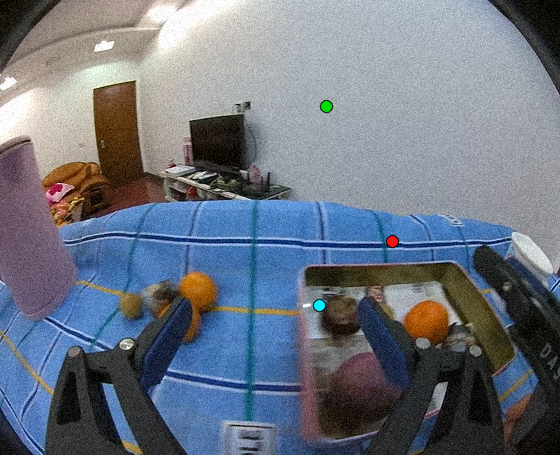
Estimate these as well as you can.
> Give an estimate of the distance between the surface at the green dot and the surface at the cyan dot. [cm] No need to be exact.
129 cm
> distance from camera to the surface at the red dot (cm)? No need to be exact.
24 cm
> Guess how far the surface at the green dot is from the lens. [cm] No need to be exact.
110 cm
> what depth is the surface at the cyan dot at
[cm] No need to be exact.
20 cm
